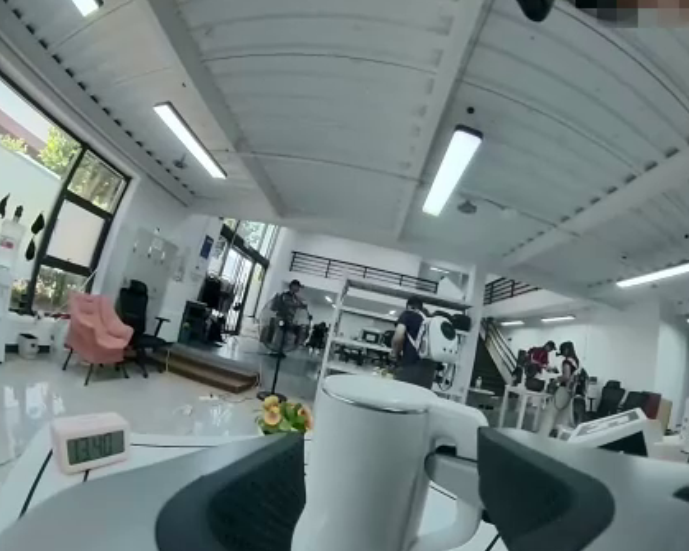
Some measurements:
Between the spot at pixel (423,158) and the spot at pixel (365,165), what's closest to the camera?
the spot at pixel (423,158)
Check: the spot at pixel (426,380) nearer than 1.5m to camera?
no
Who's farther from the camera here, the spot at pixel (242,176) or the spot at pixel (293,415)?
the spot at pixel (242,176)
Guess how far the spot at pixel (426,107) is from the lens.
approximately 1.72m
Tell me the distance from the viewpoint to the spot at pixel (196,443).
approximately 0.45m
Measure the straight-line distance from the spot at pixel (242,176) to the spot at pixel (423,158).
approximately 2.54m
